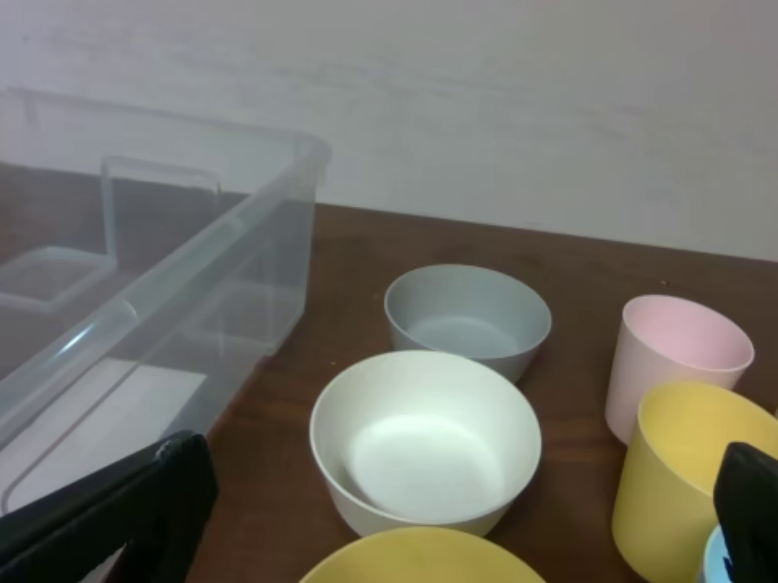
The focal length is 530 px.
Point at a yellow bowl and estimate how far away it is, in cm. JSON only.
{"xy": [420, 553], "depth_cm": 21.7}
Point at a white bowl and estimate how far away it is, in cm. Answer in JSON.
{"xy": [423, 421], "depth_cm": 31.9}
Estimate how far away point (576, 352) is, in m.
0.420
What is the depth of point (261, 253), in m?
0.308
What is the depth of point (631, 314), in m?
0.329
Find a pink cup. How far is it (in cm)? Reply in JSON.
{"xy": [683, 342], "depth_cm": 34.8}
